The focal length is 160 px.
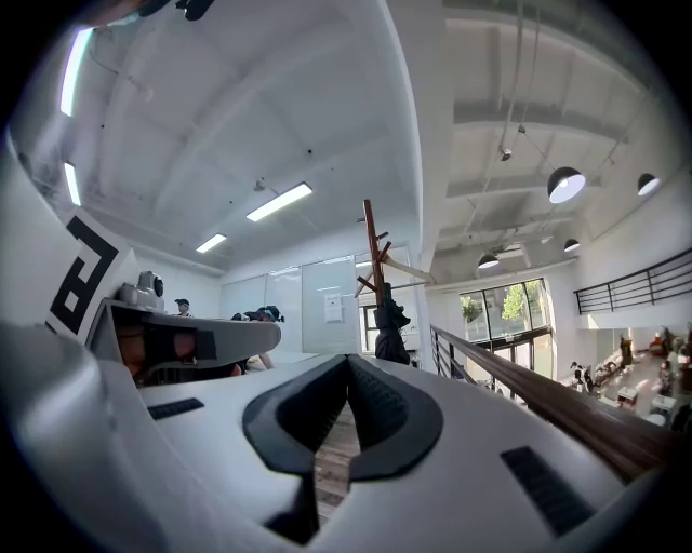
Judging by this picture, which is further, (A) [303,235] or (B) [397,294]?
(B) [397,294]

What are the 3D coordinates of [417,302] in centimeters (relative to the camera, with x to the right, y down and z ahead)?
(101.5, 40.4, 223.8)

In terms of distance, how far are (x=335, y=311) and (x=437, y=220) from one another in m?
2.086

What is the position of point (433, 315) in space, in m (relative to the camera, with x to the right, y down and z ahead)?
(2.587, 1.240, 4.553)

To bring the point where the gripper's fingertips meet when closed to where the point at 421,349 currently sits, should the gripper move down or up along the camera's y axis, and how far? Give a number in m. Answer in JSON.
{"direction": "down", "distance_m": 0.993}

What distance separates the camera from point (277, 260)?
3.605 meters

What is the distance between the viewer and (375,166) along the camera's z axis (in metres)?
2.470

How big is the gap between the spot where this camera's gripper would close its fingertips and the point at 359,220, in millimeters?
737

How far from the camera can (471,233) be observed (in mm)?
3740

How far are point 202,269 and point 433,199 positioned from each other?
5876 millimetres

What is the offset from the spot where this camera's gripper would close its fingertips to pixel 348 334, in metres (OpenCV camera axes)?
(0.023, 0.934, 2.519)

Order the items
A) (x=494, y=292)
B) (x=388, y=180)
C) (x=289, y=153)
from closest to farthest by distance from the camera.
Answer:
(x=289, y=153)
(x=388, y=180)
(x=494, y=292)

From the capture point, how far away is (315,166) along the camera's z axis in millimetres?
2456

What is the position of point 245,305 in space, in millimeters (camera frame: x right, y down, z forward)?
(-2568, 759, 3704)

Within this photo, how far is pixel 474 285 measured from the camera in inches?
168.89

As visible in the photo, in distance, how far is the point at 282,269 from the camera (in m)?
3.477

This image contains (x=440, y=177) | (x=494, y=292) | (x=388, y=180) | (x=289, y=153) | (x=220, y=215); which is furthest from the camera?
(x=494, y=292)

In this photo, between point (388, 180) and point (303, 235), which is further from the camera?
point (303, 235)

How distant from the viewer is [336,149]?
2.183 m

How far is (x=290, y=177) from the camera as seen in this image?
102.53 inches

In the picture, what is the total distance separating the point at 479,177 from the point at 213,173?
502.2cm

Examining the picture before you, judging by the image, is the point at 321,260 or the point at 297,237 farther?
the point at 297,237

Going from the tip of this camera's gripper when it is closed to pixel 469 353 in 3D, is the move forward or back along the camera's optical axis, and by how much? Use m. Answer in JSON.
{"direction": "forward", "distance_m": 0.698}

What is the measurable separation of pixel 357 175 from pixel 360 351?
301.5 centimetres

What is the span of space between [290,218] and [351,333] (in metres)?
2.769

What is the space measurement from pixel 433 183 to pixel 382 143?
1.648m

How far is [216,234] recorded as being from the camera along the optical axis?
107.03 inches
